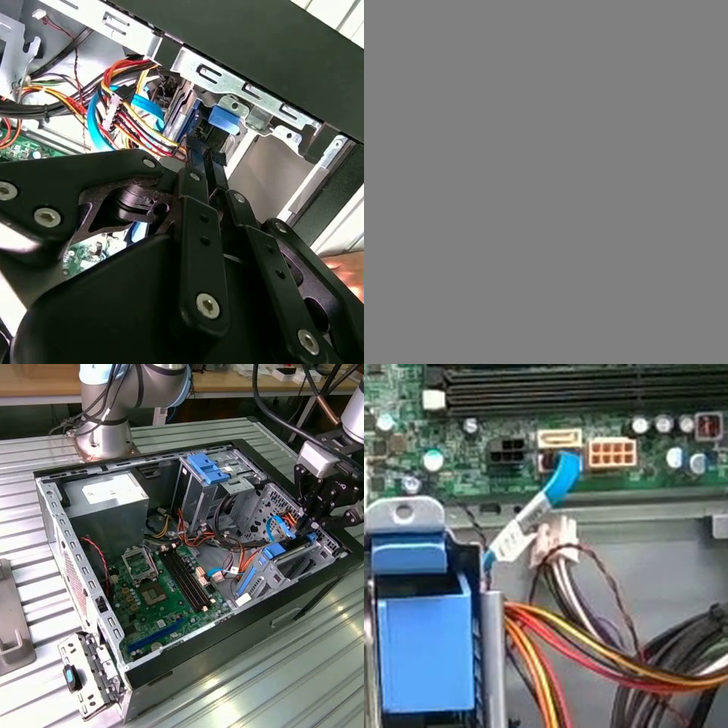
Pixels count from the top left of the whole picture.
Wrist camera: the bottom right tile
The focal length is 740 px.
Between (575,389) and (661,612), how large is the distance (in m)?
0.105

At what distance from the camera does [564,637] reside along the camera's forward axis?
0.922 ft

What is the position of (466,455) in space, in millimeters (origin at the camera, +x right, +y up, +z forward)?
(-34, 38, 317)

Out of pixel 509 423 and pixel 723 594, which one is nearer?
pixel 509 423

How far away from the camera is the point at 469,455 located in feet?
1.041

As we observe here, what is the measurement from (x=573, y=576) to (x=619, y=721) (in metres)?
0.074

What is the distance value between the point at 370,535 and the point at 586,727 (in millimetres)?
196

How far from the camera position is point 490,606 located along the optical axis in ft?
0.599

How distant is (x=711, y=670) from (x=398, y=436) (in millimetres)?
159

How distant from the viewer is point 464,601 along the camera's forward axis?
173 mm

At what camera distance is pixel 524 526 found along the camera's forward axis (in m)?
0.271

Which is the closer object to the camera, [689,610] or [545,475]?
[545,475]

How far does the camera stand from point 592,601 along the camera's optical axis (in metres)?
0.336

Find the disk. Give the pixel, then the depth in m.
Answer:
(428, 644), 0.171 m

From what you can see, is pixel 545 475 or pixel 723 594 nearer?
pixel 545 475

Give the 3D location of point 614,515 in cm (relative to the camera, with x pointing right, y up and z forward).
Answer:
(2.9, 1.3, 33.9)

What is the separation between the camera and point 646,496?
1.112ft

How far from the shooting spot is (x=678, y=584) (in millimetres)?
347
